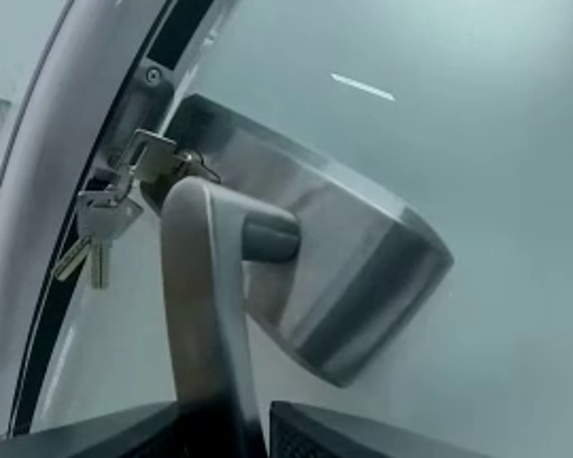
how much further is the handle seen at (204, 340) than point (387, 454) from the cam
I need it in centimeters. Number only.
2.4

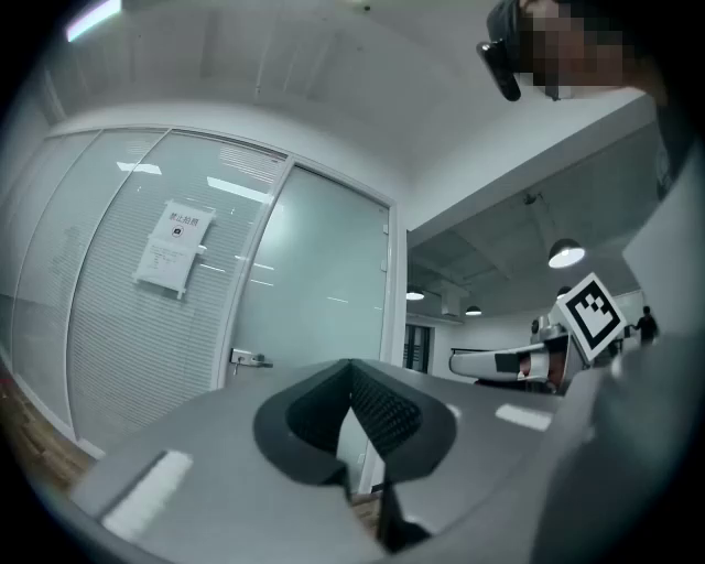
how much further is point (304, 206) than point (257, 294) from the cam
I need it in centimeters. Number only.
21.7

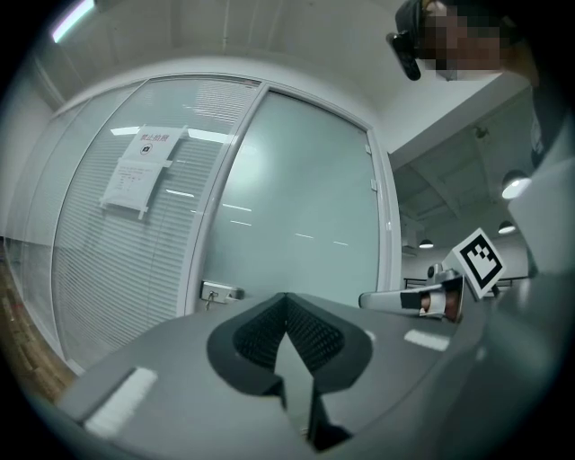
how much further is point (228, 198) than point (396, 301) from the cam
I need it in centimeters. Number only.
39.9

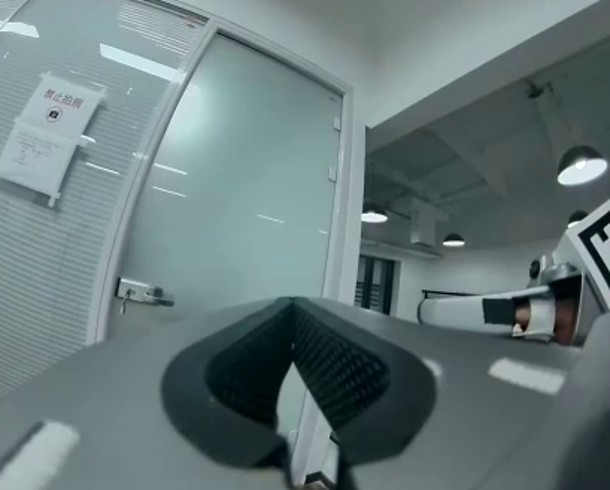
how much further is point (460, 151) than the handle seen at (137, 293) from the cam
I need it in centimeters. Number only.
215.8

